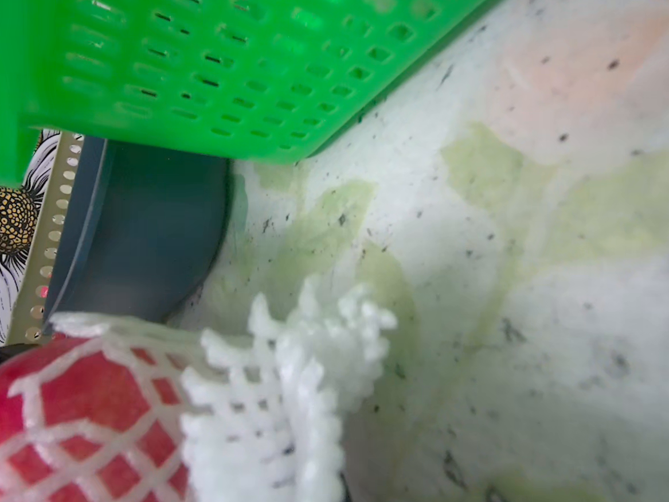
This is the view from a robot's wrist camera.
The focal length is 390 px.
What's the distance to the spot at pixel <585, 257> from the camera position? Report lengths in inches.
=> ~3.0 inches
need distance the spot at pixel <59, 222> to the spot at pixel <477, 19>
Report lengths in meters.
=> ~0.311 meters
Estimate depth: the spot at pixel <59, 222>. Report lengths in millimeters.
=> ~281 millimeters
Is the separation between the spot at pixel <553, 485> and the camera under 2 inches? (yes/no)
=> no
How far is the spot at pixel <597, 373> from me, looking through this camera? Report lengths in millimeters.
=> ~73 millimeters
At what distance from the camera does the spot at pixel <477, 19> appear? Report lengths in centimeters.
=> ~10.4 centimeters
